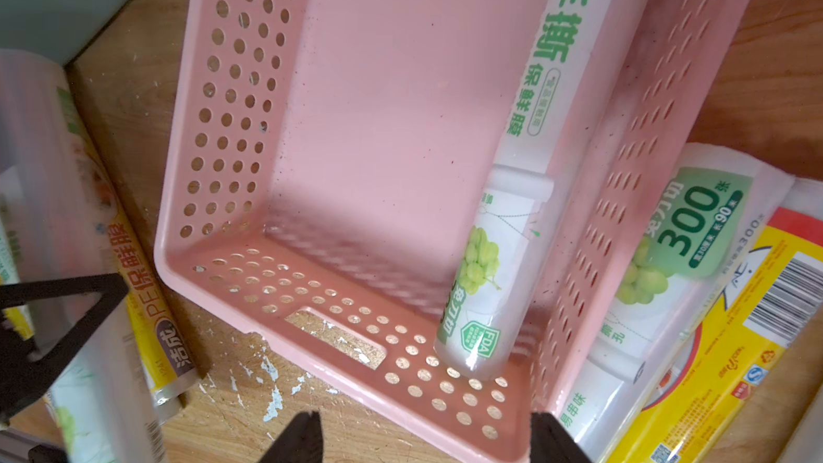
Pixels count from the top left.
Operator question: how far should I jog the arm left/right and up/down to center on the pink basket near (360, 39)? Answer in a sentence.
=> Aiming the tool tip at the pink basket without moving forward requires 54 mm to the left and 93 mm up.
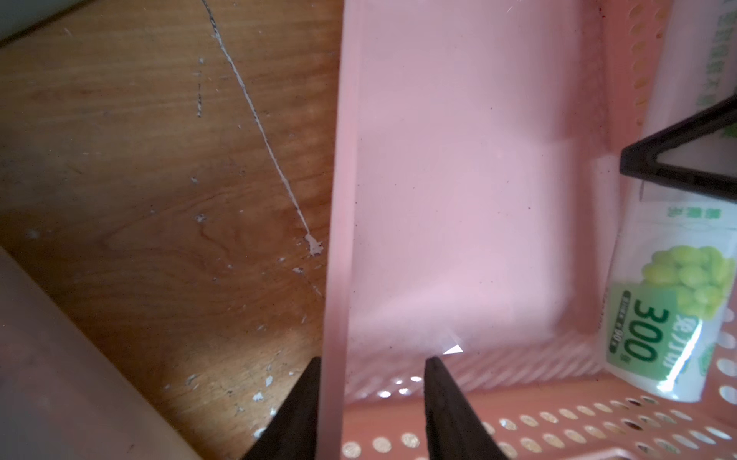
Operator question: how far should I jog the arm left/right and up/down to center on the basket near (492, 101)? Answer in a sentence.
=> Aiming the tool tip at the basket without moving forward requires 82 mm to the right and 78 mm up.
